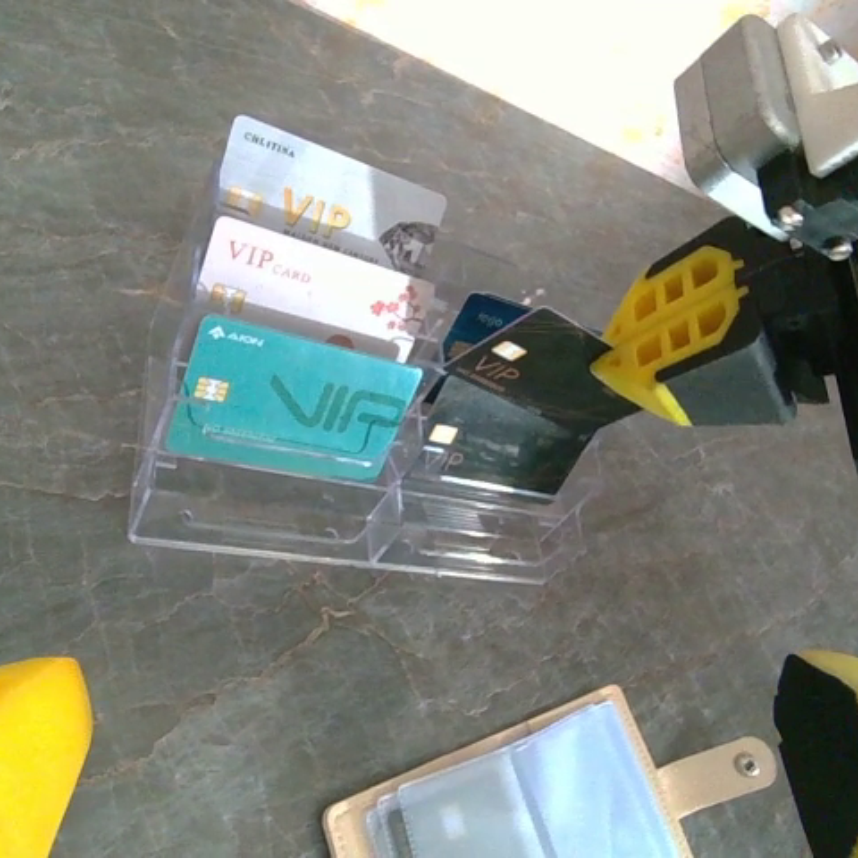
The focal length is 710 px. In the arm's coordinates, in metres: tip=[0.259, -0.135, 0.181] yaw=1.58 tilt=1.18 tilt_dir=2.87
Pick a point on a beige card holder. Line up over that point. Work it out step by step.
Beige card holder: pixel (735, 769)
Spot straight below the gripper: (129, 835)
Error right in the picture ~ 0.255 m
Error up in the picture ~ 0.039 m
Picture right, in the arm's axes = (cos(yaw), sin(yaw)) = (cos(1.58), sin(1.58)) = (-0.009, 1.000)
Picture up, in the arm's axes = (-sin(yaw), cos(yaw)) = (-1.000, -0.009)
Move = error right * picture right + error up * picture up = 0.255 * (-0.009, 1.000) + 0.039 * (-1.000, -0.009) = (-0.041, 0.255) m
New position = tip + move = (0.259, -0.135) + (-0.041, 0.255) = (0.218, 0.120) m
Length of the move = sqrt((-0.041)**2 + 0.255**2) = 0.258 m
Lined up already (within 0.02 m)? 0.258 >= 0.02, so no
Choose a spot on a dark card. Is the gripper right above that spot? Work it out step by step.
Dark card: pixel (537, 361)
Spot straight below the gripper: (129, 835)
Error right in the picture ~ 0.093 m
Error up in the picture ~ 0.155 m
Picture right, in the arm's axes = (cos(yaw), sin(yaw)) = (cos(1.58), sin(1.58)) = (-0.009, 1.000)
Picture up, in the arm's axes = (-sin(yaw), cos(yaw)) = (-1.000, -0.009)
Move = error right * picture right + error up * picture up = 0.093 * (-0.009, 1.000) + 0.155 * (-1.000, -0.009) = (-0.156, 0.092) m
New position = tip + move = (0.259, -0.135) + (-0.156, 0.092) = (0.103, -0.043) m
Length of the move = sqrt((-0.156)**2 + 0.092**2) = 0.181 m
Lined up (within 0.02 m)? 0.181 >= 0.02, so no
